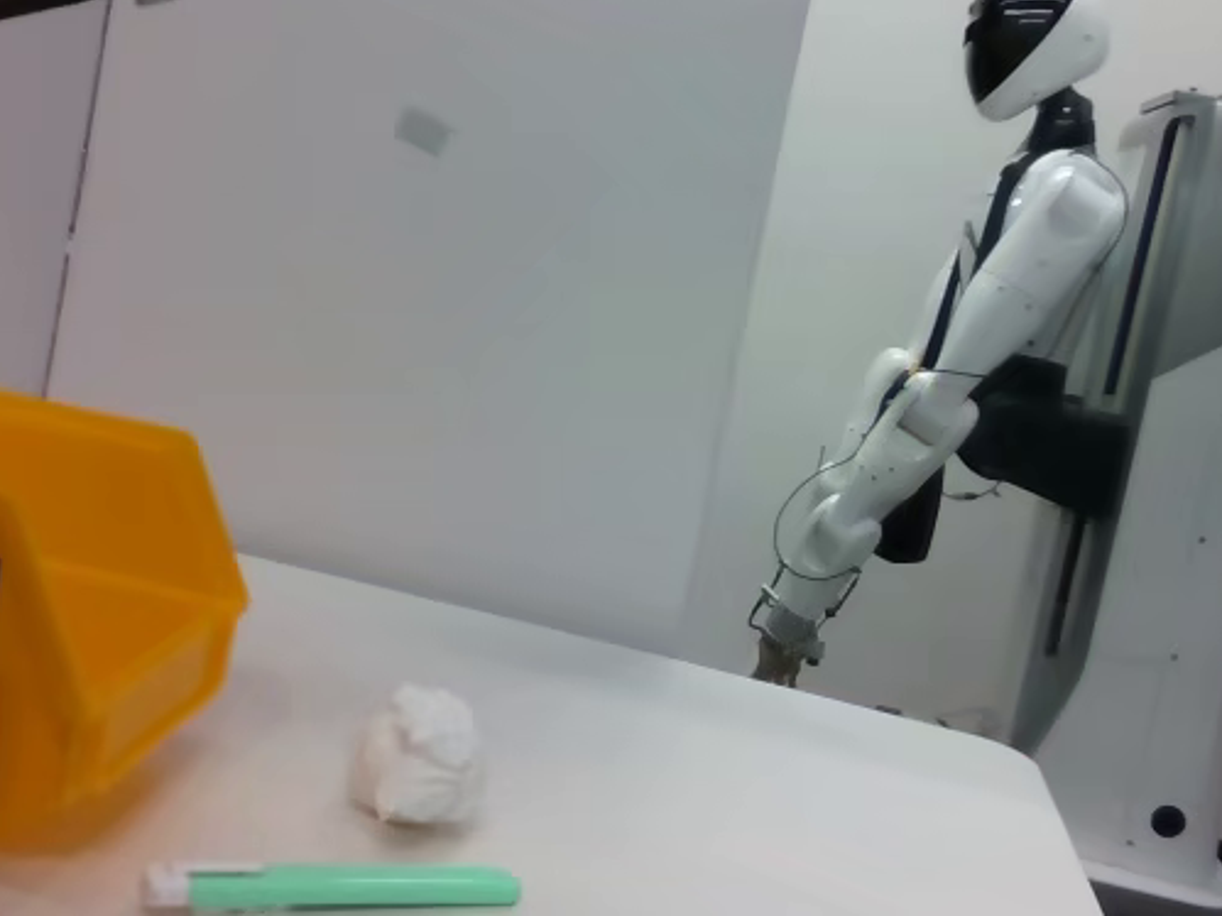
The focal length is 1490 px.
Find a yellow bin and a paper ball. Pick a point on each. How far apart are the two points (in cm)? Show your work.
Yellow bin: at (30, 596), depth ≈ 43.4 cm
Paper ball: at (419, 760), depth ≈ 53.9 cm
Difference across the image ≈ 12.8 cm
Depth difference = 53.9 - 43.4 = 10.5 cm
Distance = √(difference across the image² + depth difference²) = √(12.8² + 10.5²) = 16.6 cm
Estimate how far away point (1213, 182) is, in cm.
180.8
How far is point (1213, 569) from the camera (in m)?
1.826
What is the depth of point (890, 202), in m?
2.335
